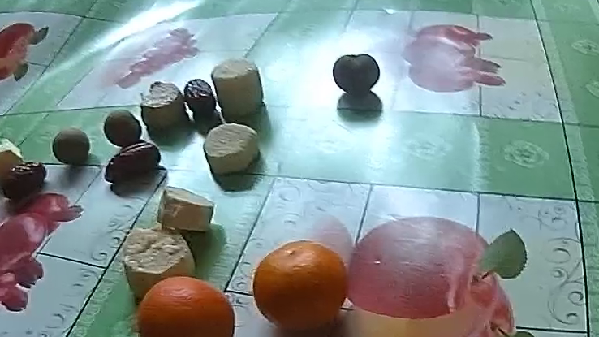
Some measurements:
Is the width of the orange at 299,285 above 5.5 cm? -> No
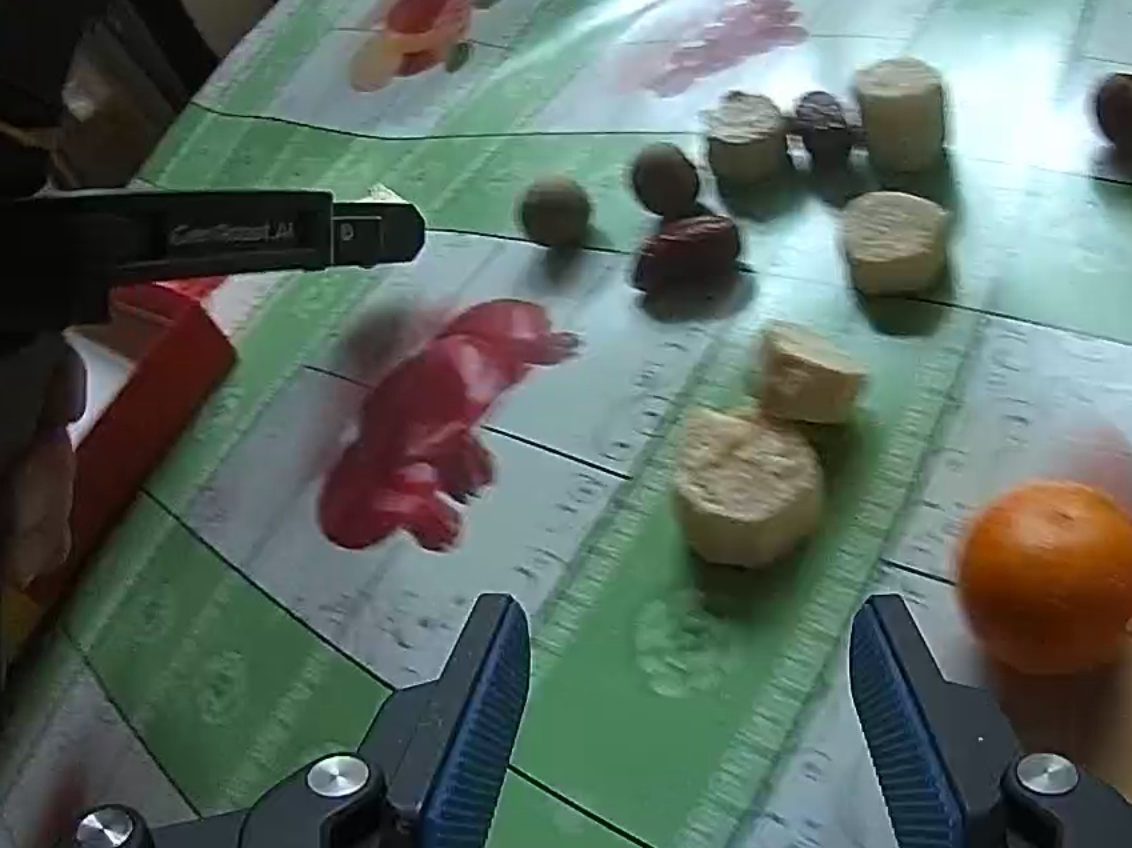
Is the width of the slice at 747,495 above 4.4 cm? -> No
